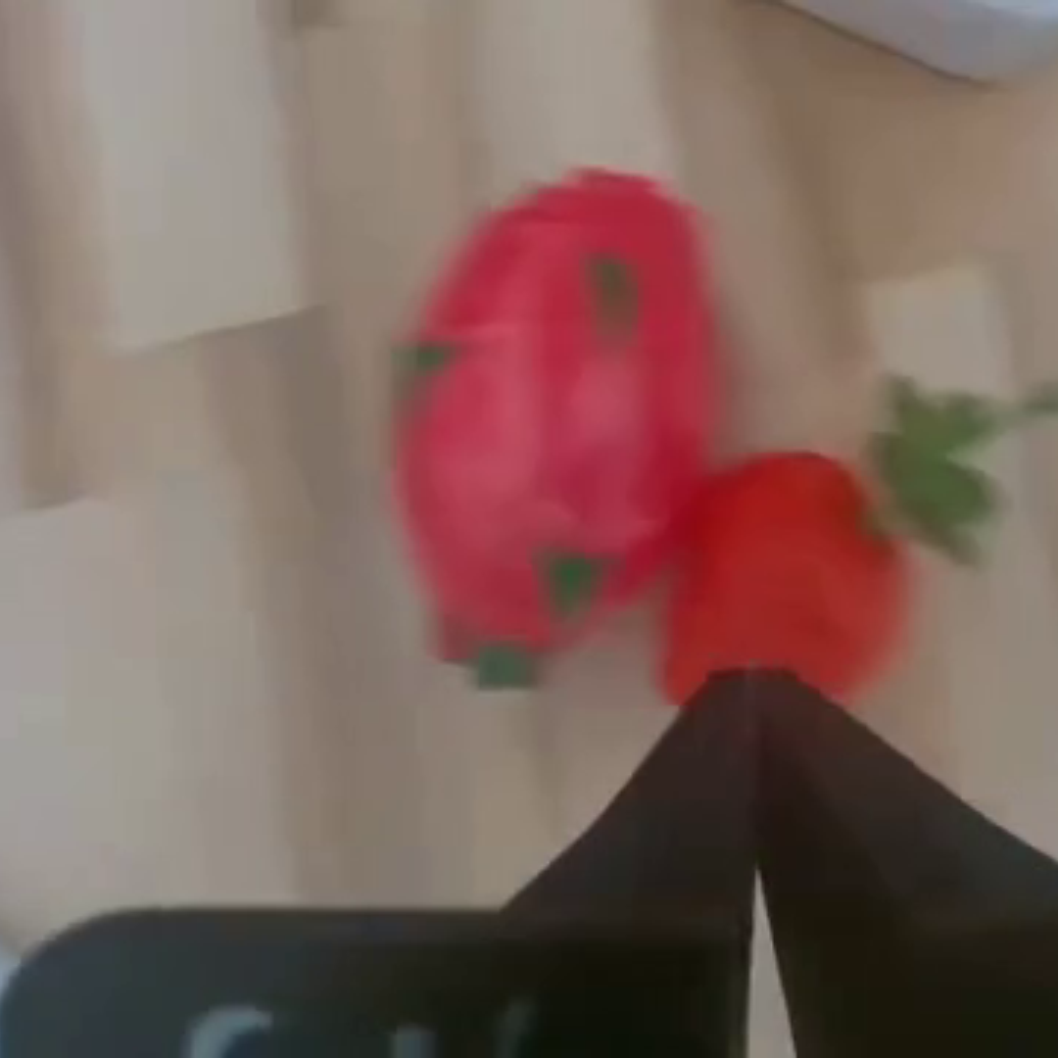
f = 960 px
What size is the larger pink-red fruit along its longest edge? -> 6.4 centimetres
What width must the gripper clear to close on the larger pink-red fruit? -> 4.2 centimetres
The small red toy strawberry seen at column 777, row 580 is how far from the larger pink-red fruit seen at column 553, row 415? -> 3.7 centimetres
